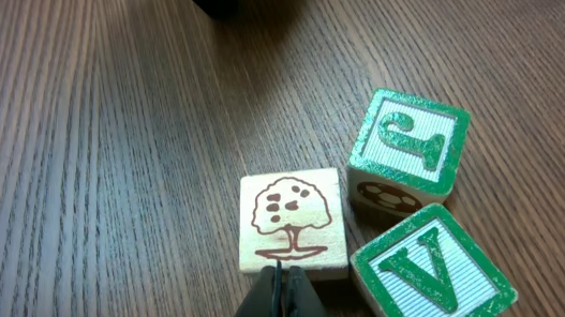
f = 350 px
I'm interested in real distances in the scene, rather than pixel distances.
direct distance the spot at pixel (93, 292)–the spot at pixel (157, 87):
94 mm
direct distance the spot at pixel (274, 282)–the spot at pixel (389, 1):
144 mm
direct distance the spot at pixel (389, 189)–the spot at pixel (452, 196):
34 mm
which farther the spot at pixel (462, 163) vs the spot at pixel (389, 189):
The spot at pixel (462, 163)
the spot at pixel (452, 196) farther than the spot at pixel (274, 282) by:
41 mm
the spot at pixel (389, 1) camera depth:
166 mm
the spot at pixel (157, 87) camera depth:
169 mm
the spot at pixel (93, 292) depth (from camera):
133 mm
